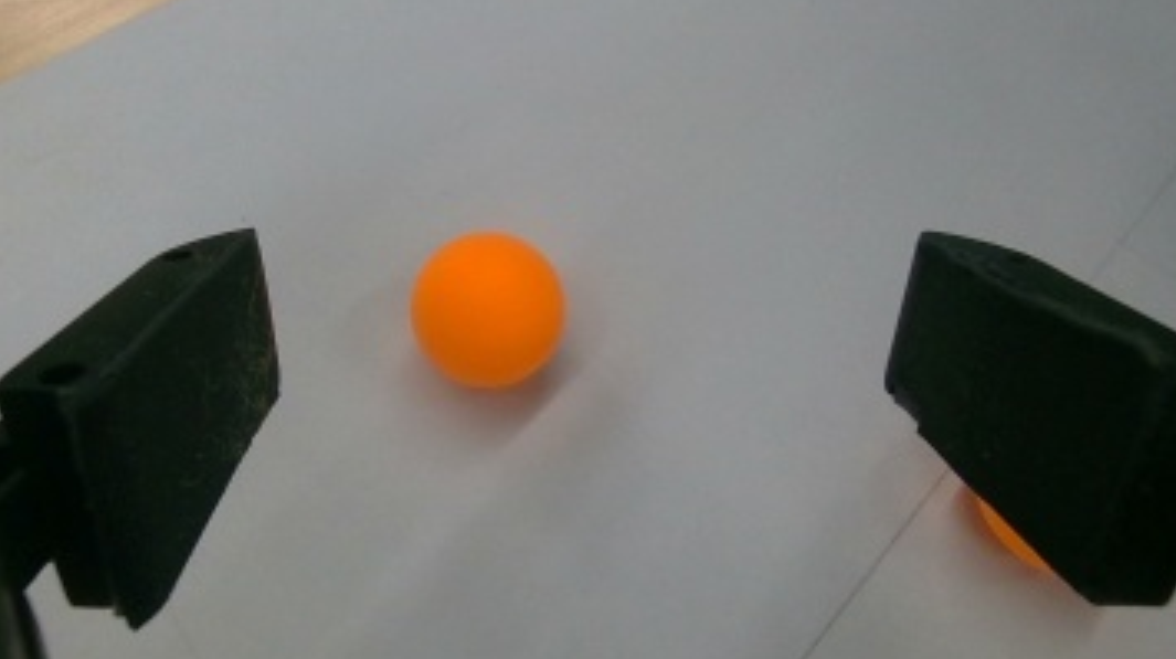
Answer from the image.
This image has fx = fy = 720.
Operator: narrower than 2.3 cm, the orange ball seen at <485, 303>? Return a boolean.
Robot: false
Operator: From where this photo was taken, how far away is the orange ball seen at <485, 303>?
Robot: roughly 17 cm
